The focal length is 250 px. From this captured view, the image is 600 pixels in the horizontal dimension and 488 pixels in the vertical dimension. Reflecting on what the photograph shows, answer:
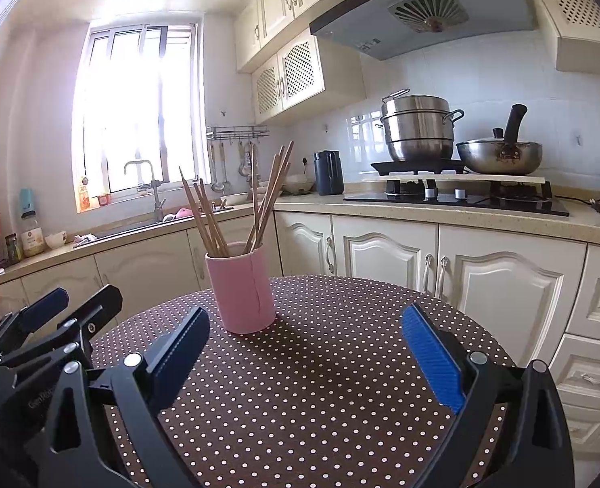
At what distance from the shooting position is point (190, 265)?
3.318 feet

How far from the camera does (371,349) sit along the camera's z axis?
26.0 cm

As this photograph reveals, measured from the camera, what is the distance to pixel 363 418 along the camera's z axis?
0.557 feet

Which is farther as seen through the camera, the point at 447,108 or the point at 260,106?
the point at 260,106

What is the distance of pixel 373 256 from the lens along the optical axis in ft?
2.594

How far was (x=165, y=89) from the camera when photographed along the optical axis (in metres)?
1.331

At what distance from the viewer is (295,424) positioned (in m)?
0.175

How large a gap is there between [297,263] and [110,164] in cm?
137.8

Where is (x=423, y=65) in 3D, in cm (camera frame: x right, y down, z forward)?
(61.6, -89.4, 89.3)

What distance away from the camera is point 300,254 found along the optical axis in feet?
3.733

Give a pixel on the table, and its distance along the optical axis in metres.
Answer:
[324,412], 0.184 metres

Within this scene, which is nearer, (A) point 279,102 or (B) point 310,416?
(B) point 310,416

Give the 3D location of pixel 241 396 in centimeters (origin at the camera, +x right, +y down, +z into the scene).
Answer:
(-6.0, 15.3, 21.2)

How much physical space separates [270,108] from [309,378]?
1652 millimetres

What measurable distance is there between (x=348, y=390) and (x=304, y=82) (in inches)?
55.92

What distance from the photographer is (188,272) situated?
39.70 inches

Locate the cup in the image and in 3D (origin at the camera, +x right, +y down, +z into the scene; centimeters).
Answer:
[241,289], at (-7.5, 5.9, 31.1)

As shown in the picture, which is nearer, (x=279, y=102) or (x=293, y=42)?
(x=293, y=42)

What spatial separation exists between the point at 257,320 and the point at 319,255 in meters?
0.714
